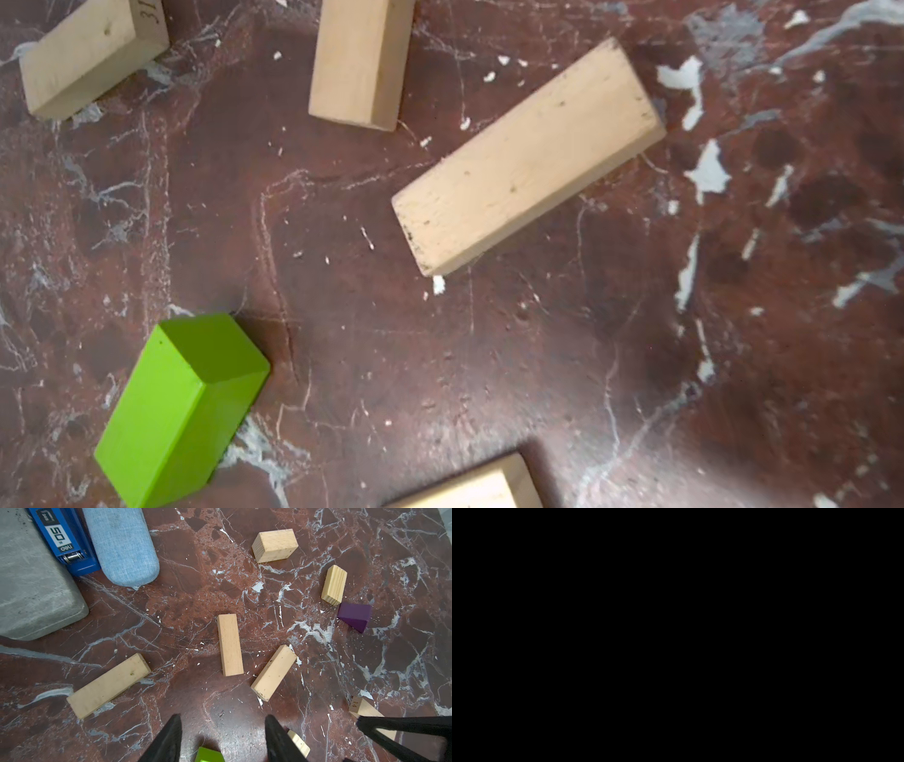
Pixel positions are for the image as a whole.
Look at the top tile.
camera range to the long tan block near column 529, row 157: 6 in
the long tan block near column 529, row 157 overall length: 3 in
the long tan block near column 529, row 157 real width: 1 in
